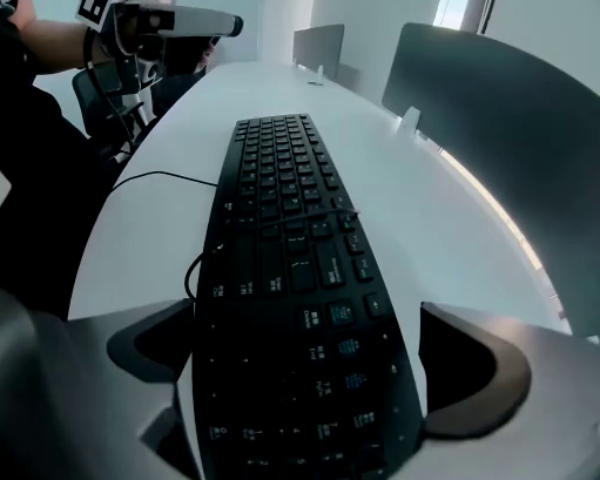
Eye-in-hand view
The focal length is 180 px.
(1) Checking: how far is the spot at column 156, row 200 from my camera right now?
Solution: 17.7cm
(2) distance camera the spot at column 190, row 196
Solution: 18.4cm
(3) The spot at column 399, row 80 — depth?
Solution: 29.6cm
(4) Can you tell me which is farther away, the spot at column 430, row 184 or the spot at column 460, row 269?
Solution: the spot at column 430, row 184
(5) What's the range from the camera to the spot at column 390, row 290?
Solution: 14.3cm
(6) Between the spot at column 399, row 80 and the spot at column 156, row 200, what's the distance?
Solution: 55.4cm
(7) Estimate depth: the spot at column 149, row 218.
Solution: 16.3cm
